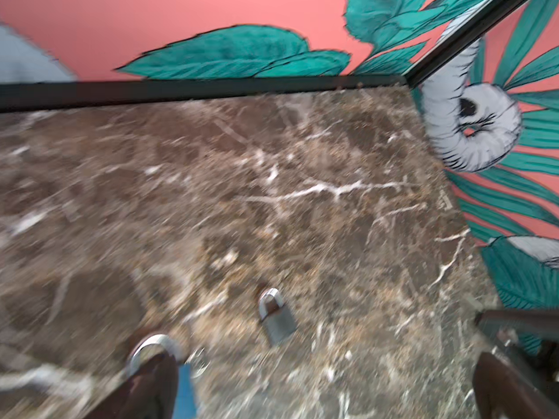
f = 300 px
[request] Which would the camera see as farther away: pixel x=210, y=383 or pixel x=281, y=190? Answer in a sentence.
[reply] Between pixel x=210, y=383 and pixel x=281, y=190, the object deeper in the scene is pixel x=281, y=190.
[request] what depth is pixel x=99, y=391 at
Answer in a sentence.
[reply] In camera coordinates, pixel x=99, y=391 has a depth of 10.1 in.
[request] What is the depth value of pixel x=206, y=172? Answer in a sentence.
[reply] Pixel x=206, y=172 appears at a camera distance of 13.3 in.
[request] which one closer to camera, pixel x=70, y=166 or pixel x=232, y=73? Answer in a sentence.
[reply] Measured from the camera, the closer of pixel x=70, y=166 and pixel x=232, y=73 is pixel x=70, y=166.
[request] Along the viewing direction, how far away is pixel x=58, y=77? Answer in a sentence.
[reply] The camera sees pixel x=58, y=77 at a depth of 12.5 in.
